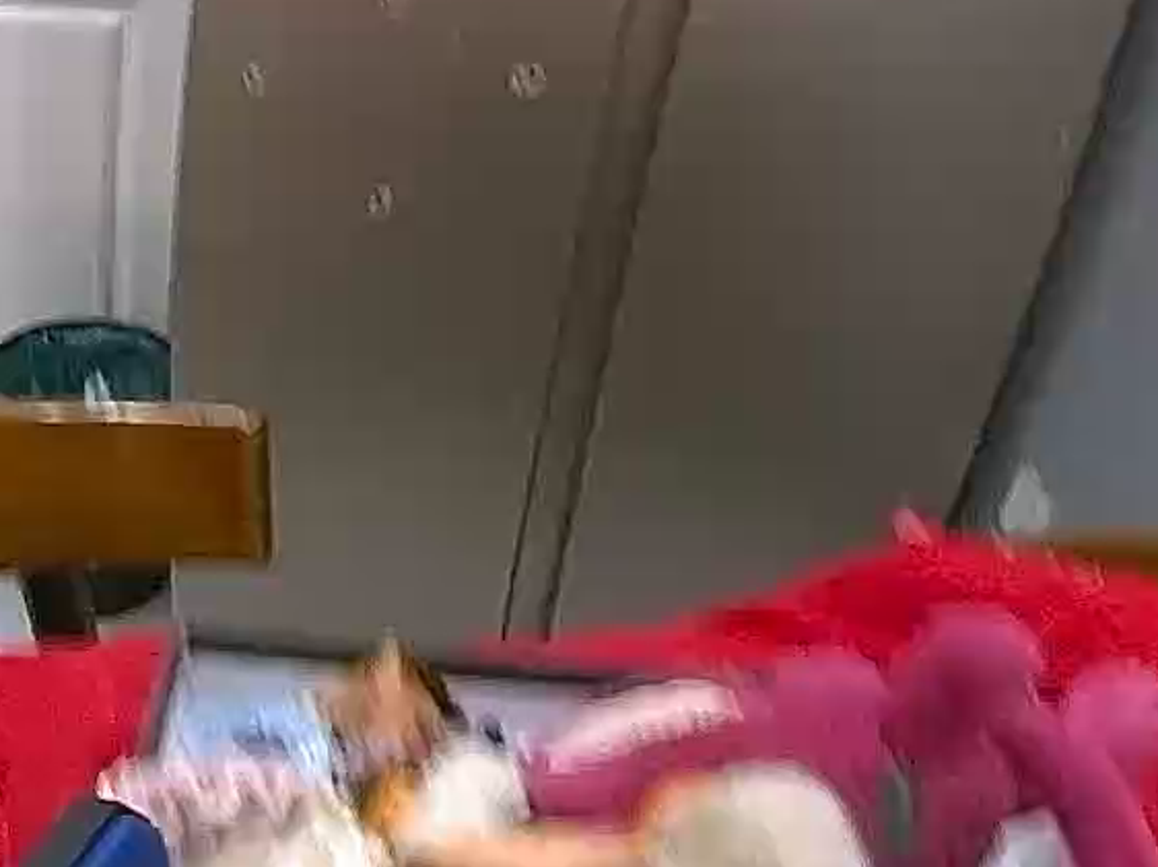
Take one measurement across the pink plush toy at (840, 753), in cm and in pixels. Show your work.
Real size: about 17.7 cm
Edges: (584, 715), (1140, 799)
Apparent size = sqrt((1140 - 584)^2 + (799 - 715)^2) = 562 px
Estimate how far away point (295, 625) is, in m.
1.392
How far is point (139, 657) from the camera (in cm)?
42.8
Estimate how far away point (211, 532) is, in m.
0.542
